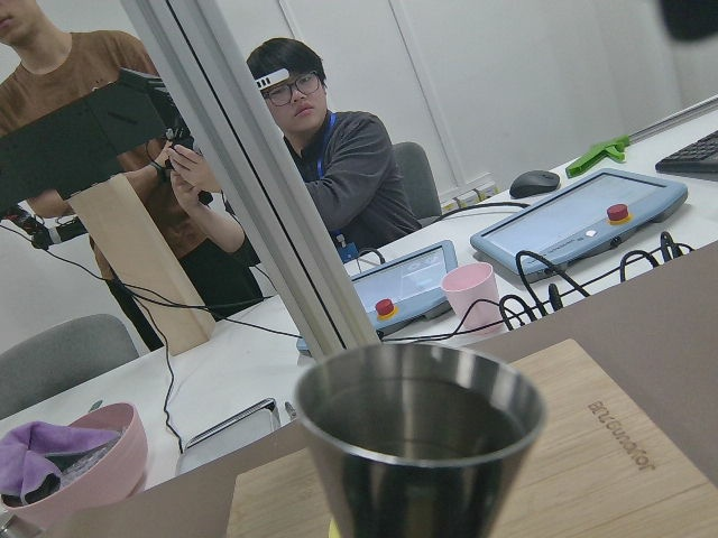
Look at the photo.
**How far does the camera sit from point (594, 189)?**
919 millimeters

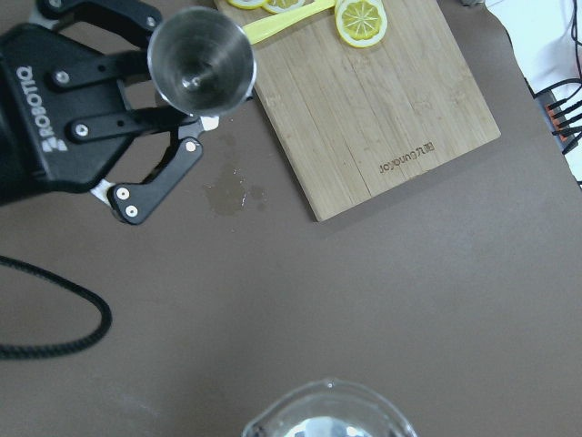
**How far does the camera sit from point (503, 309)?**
491 millimeters

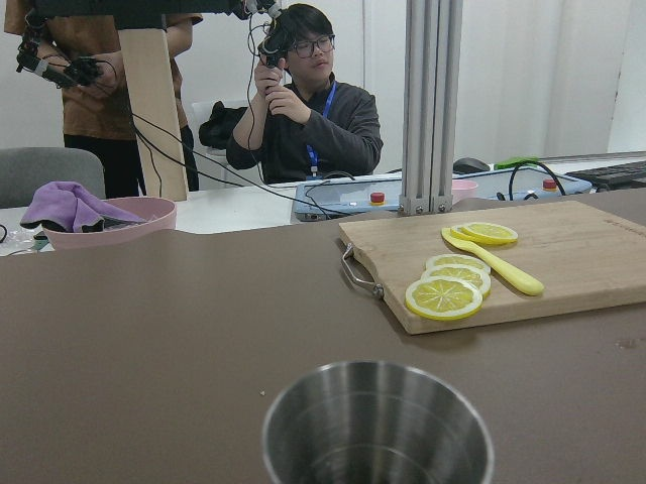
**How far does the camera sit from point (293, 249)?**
543 millimeters

